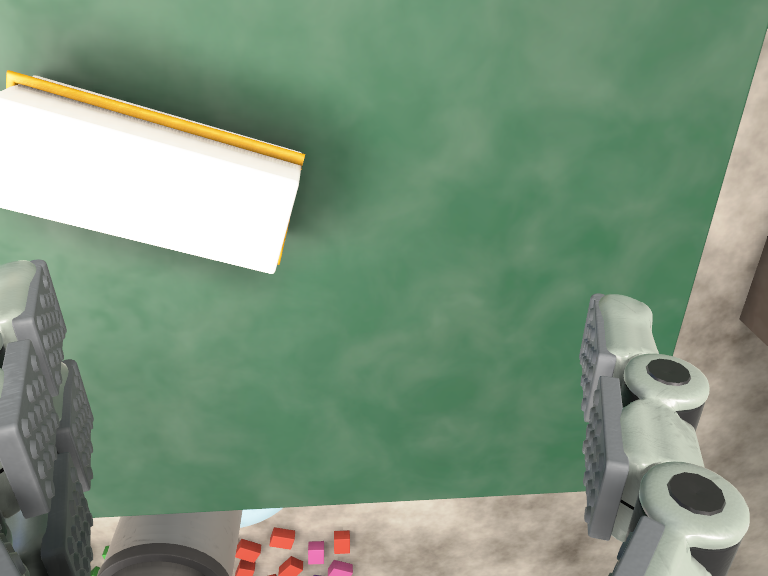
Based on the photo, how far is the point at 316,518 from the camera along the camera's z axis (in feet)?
5.02

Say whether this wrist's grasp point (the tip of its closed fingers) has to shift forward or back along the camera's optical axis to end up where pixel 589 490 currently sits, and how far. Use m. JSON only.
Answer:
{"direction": "back", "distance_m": 0.038}

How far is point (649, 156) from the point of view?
33.2 cm

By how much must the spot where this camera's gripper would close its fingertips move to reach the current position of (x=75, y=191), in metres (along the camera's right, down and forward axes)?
(-0.125, -0.054, 0.128)

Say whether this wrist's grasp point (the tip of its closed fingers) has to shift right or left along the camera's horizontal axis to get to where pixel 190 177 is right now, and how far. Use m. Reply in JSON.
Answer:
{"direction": "left", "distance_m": 0.074}

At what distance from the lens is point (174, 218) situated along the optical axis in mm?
283

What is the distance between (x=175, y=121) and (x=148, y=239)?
0.06m

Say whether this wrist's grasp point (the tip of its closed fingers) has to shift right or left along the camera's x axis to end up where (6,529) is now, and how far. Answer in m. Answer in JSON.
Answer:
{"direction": "left", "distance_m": 0.043}

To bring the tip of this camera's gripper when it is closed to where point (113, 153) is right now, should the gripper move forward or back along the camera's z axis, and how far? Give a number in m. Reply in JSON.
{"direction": "forward", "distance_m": 0.121}

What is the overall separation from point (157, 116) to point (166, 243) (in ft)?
0.19

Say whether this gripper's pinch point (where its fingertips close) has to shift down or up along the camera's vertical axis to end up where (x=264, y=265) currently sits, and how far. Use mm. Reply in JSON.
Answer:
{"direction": "up", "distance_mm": 22}

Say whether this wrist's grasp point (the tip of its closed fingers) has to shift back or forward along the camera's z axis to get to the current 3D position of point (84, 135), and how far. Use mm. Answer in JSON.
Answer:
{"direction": "forward", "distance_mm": 117}

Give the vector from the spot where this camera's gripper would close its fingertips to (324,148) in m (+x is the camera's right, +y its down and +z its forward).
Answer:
(-0.019, -0.083, 0.172)

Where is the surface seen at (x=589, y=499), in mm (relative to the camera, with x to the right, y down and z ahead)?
(35, 36, 105)

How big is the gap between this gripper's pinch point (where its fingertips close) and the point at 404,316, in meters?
0.23

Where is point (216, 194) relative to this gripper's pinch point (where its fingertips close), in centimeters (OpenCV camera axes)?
(-6.4, -5.3, 13.4)

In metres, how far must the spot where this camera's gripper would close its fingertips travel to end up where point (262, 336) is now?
0.24

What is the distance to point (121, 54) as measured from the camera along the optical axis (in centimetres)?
28.8

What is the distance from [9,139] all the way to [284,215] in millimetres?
118

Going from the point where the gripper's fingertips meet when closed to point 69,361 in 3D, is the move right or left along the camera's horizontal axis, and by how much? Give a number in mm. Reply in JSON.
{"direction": "left", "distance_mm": 61}
